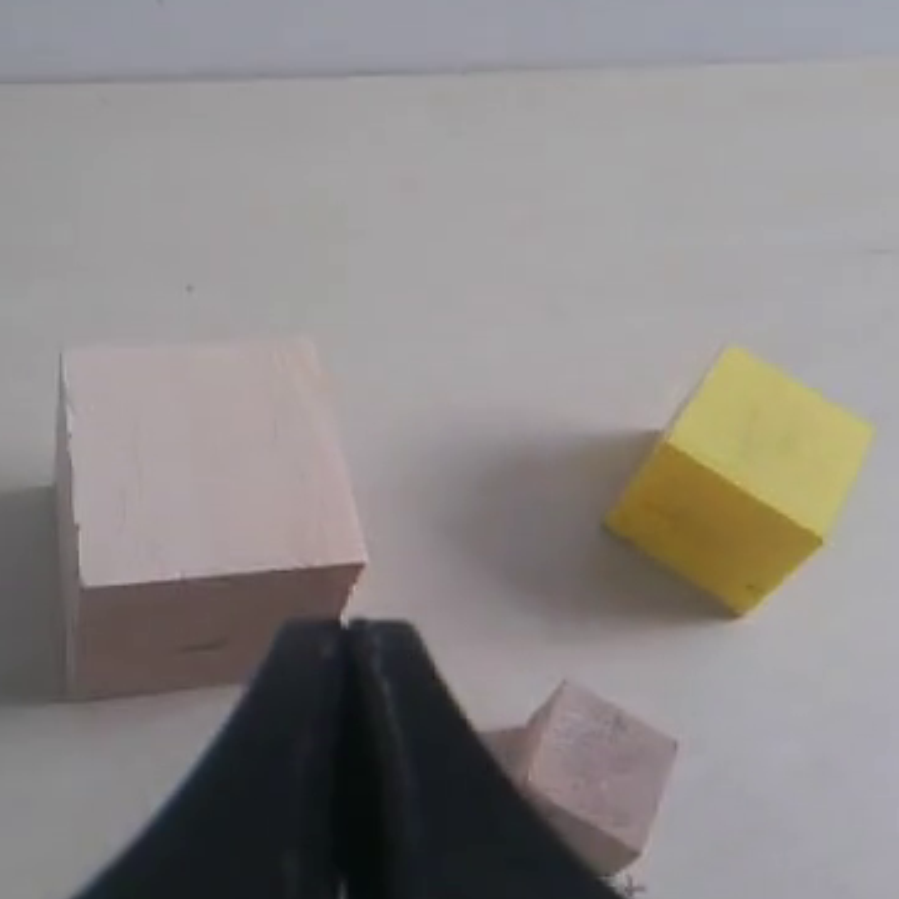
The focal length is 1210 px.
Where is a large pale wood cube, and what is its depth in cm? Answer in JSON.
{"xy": [208, 522], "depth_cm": 33.8}
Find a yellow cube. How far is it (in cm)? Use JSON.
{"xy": [734, 497], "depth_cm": 41.2}
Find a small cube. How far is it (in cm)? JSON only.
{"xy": [591, 764], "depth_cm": 35.7}
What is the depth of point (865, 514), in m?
0.492
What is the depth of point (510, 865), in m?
0.076
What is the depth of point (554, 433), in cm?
48.4
